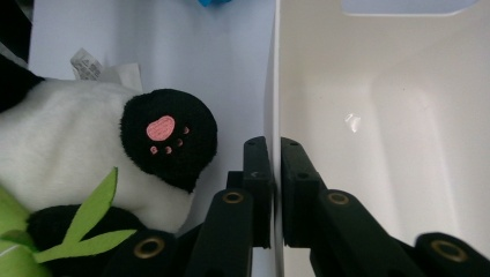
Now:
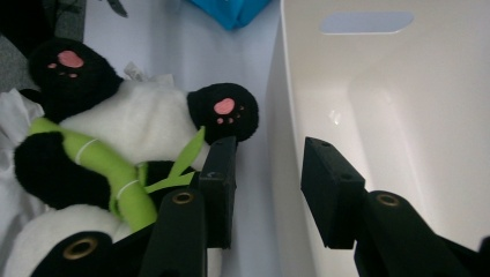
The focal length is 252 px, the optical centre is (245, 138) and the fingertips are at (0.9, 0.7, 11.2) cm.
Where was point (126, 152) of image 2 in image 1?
[22, 193]
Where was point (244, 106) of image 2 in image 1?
[190, 128]
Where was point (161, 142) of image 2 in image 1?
[74, 177]
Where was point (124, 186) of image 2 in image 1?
[2, 252]
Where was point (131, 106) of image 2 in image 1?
[34, 124]
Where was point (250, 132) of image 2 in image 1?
[201, 163]
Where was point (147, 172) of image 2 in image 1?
[39, 230]
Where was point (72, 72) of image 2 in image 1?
out of view
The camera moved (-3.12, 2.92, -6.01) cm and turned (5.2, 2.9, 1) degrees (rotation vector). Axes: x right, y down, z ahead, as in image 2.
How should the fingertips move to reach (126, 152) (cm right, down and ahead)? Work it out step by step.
In image 1: (22, 193)
Lens distortion: small
Corrected for the turn = (22, 193) rotated by (-5.2, -2.9, -1) degrees = (-7, 225)
Shift in x = -7 - 126 = -133 px
Pixels from centre = -7 - 245 = -252 px
Depth = (focal length * move right - pixels from centre * move ahead) / shift = (252 * (-3.12) - (-252) * (-6.01)) / (-133) = (-786.24 - 1514.52) / (-133) = -2300.76 / (-133) = 17.3 cm
Right of the camera = (x - centre x) * depth / focal length = (126 - 245) * 17.3 / 252 = -8.2 cm
Down from the camera = (y - centre y) * depth / focal length = (152 - 138) * 17.3 / 252 = 1.0 cm
From the fingertips = (right, down, depth) - fingertips = (-8.2, 1.0, 17.3) - (0.9, 0.7, 11.2) = (-9.1, 0.3, 6.1) cm
Between the fingers? no
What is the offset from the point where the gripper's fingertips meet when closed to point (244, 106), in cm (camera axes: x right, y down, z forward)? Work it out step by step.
In image 1: (190, 128)
Lens distortion: small
Corrected for the turn = (190, 128) rotated by (-5.2, -2.9, -1) degrees = (176, 152)
Shift in x = 176 - 244 = -68 px
Pixels from centre = 176 - 245 = -69 px
Depth = (focal length * move right - pixels from centre * move ahead) / shift = (252 * (-3.12) - (-69) * (-6.01)) / (-68) = (-786.24 - 414.69) / (-68) = -1200.93 / (-68) = 17.7 cm
Right of the camera = (x - centre x) * depth / focal length = (244 - 245) * 17.7 / 252 = -0.1 cm
Down from the camera = (y - centre y) * depth / focal length = (106 - 138) * 17.7 / 252 = -2.2 cm
From the fingertips = (right, down, depth) - fingertips = (-0.1, -2.2, 17.7) - (0.9, 0.7, 11.2) = (-1.0, -2.9, 6.5) cm
Between the fingers? no
